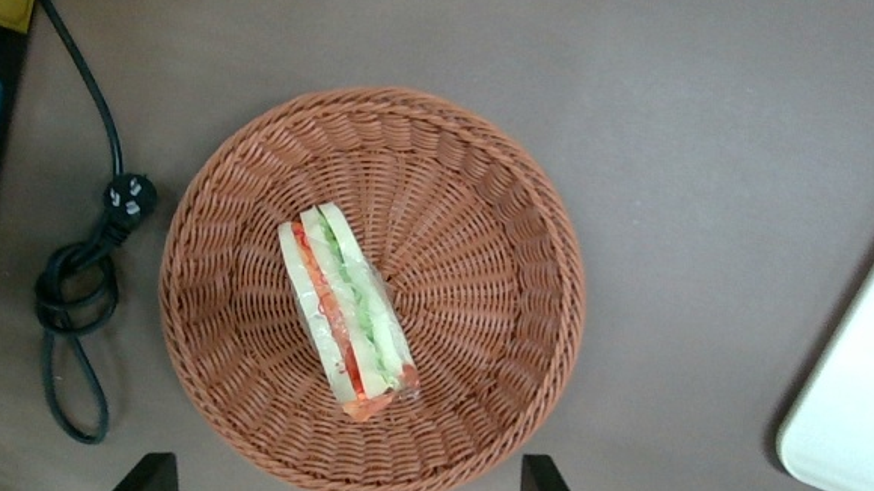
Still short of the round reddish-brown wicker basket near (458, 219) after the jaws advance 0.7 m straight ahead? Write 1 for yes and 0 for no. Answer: 0
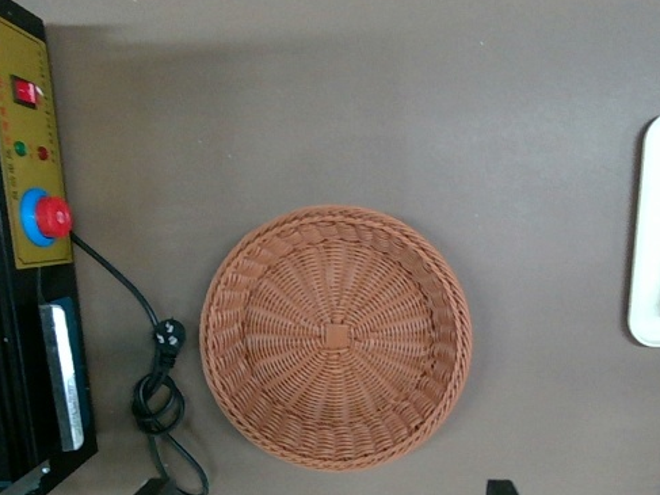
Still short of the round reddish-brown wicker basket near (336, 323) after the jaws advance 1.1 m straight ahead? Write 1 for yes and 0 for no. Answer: 0
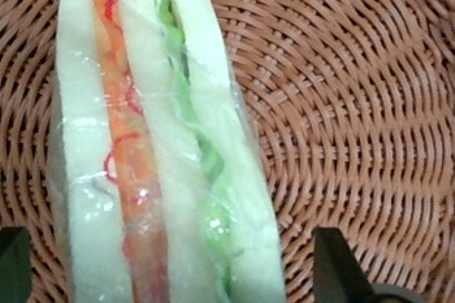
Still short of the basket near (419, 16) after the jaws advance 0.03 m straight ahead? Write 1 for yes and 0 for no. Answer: 1
